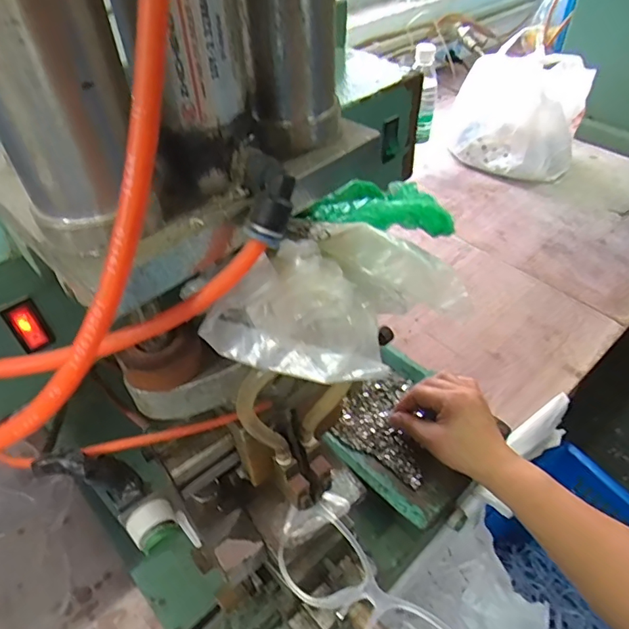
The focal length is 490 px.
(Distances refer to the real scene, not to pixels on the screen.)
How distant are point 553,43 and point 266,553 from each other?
115.1 cm

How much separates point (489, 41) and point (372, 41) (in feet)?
1.06

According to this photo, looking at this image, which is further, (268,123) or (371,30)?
(371,30)

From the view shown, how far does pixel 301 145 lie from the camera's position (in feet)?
0.63

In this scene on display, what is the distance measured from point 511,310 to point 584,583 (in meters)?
0.41

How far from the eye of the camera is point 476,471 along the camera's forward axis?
0.44 m

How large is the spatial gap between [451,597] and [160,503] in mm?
523

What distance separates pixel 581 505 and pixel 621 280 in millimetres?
499

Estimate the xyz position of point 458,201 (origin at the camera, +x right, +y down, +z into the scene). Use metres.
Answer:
(0.274, -0.214, 0.930)

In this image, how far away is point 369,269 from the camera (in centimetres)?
19.6

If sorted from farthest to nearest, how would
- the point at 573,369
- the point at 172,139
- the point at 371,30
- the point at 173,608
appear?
1. the point at 371,30
2. the point at 573,369
3. the point at 173,608
4. the point at 172,139

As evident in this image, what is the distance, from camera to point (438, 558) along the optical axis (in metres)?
0.65

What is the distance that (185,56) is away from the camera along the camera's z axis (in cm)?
14.0

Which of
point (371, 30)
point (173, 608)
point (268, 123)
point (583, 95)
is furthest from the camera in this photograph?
point (371, 30)

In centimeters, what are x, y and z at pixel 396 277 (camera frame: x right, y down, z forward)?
(3.2, -1.5, 19.2)

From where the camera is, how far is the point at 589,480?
2.936 ft

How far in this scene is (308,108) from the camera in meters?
0.19

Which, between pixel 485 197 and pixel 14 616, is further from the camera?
pixel 485 197

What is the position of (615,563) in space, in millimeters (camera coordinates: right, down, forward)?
(239, 197, 387)

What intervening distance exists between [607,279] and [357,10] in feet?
3.30

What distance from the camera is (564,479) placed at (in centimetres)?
89.6

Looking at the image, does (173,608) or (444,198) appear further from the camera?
(444,198)

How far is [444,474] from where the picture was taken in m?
0.47
